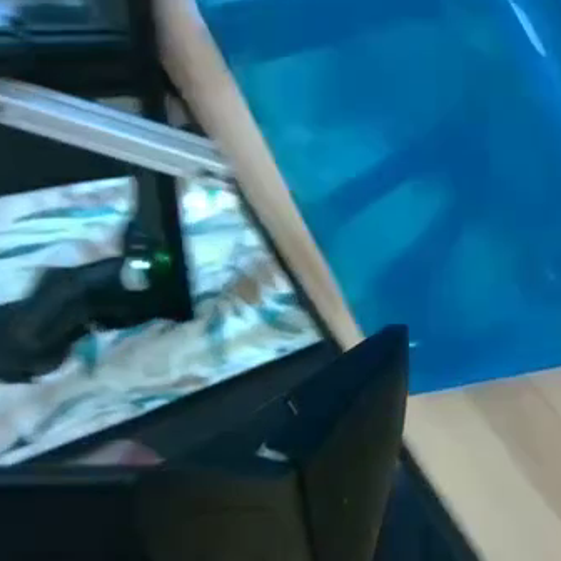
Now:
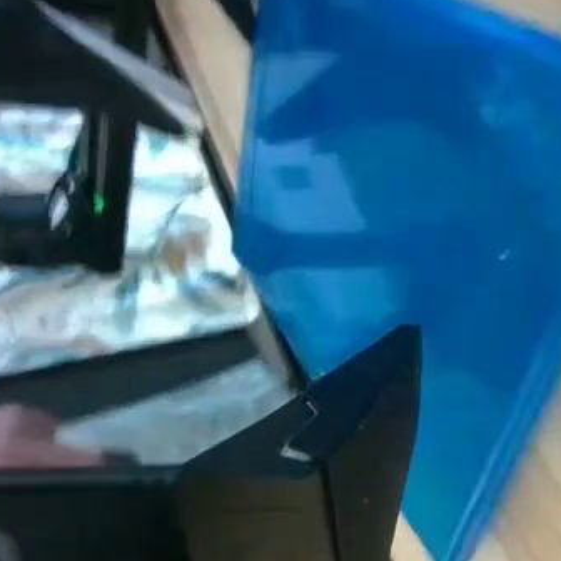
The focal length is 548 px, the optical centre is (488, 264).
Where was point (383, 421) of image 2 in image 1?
on the gripper
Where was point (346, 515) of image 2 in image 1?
on the gripper
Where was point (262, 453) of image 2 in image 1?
on the gripper
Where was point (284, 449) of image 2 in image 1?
on the gripper
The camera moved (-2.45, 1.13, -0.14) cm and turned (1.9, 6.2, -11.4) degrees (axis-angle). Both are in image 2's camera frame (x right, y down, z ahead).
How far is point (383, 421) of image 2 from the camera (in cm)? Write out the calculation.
Same point in image 1: it moves with the camera, so can't triangulate
Depth by eye: about 7.6 cm
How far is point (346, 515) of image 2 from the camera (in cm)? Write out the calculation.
Same point in image 1: it moves with the camera, so can't triangulate
Depth by eye: about 6.3 cm
